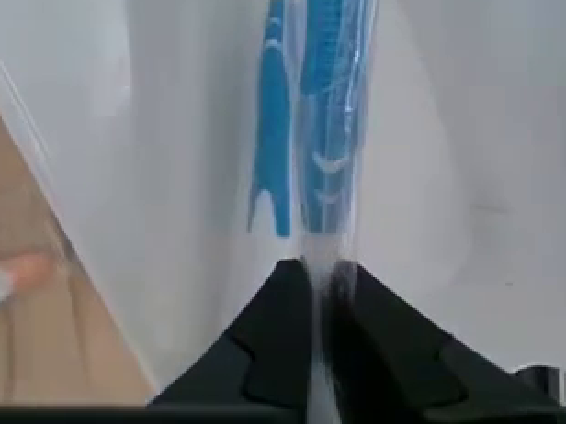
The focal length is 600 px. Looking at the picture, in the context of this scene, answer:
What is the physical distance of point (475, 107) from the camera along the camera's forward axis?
7.52 inches

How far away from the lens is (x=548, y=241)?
190 millimetres

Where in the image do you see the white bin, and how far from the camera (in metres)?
(557,144), 0.173 metres

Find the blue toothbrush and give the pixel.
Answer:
(316, 17)

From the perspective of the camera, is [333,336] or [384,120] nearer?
[333,336]

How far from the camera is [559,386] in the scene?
0.172 metres

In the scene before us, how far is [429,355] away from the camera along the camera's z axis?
0.071 m

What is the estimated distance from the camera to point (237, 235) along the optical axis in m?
0.180

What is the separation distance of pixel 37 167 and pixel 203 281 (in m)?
0.058

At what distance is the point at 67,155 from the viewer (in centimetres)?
16.2

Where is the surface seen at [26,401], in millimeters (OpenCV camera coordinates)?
(-72, 53, 167)

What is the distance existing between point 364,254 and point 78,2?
4.52 inches

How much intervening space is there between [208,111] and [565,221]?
0.367ft

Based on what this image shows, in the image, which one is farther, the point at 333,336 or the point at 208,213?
the point at 208,213

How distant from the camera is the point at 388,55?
187mm

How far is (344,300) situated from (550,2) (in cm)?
11.0

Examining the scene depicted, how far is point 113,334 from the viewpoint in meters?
0.175

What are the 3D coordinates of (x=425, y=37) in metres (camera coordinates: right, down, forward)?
(0.045, -0.055, 0.187)

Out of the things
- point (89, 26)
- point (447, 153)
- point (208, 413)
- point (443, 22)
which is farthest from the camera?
point (447, 153)
